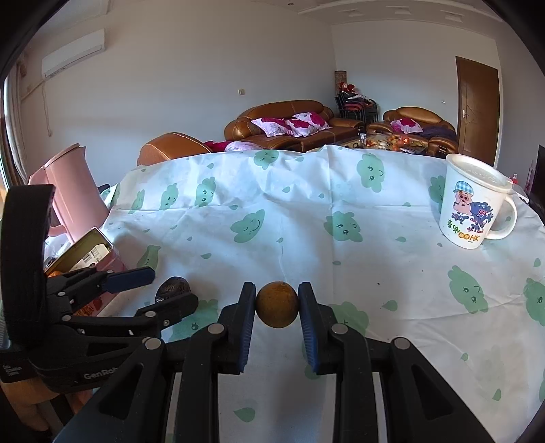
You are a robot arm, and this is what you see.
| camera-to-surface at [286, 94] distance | 2.9 meters |
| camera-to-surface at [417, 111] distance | 2.5 meters |
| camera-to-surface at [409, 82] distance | 2.4 meters |
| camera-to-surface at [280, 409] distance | 0.1 meters |
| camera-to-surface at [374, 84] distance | 3.0 meters |
